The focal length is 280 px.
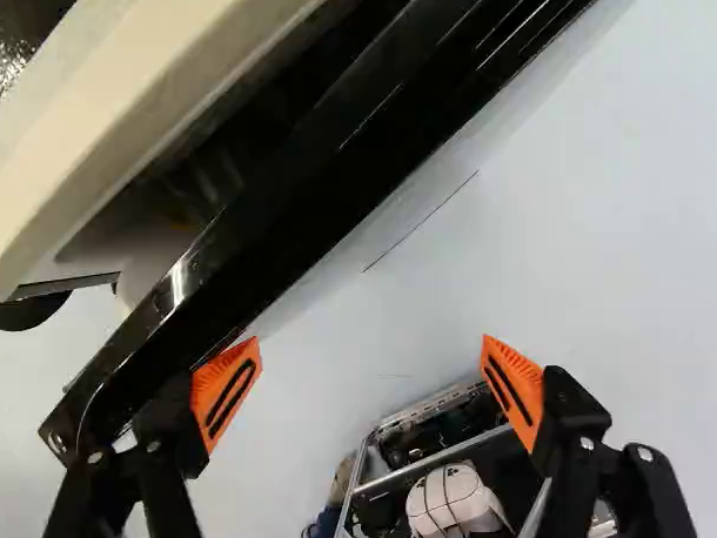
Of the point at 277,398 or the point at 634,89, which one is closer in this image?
the point at 634,89

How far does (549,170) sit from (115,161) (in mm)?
944

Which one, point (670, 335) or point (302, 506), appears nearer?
point (670, 335)

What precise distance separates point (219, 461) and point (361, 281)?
95.9 centimetres

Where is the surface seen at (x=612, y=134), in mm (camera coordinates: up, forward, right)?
(365, 735, 689)

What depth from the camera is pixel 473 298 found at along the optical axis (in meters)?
0.86

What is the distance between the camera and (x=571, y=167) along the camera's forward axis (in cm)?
76.6

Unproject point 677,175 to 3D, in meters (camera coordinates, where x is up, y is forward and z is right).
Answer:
(0.255, 0.713, 0.865)

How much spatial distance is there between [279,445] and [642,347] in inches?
49.72

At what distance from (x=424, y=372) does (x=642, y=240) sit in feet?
2.42

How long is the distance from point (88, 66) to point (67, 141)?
31 mm

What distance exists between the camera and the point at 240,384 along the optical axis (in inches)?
6.21

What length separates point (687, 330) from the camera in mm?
746

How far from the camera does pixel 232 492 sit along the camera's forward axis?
1.12 meters

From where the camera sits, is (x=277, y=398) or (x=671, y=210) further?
(x=277, y=398)

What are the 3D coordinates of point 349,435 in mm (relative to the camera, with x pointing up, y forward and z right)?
(-605, 990, -33)

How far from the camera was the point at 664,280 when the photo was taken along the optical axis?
2.448 feet

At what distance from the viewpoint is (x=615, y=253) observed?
765 mm

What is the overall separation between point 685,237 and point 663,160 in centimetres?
22.4

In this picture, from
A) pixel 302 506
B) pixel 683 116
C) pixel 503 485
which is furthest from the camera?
pixel 302 506

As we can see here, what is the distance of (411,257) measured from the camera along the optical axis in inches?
34.55

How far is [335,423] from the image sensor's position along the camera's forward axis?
3.260 feet

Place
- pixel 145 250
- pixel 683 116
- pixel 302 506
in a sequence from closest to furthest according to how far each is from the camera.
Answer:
pixel 145 250 → pixel 683 116 → pixel 302 506
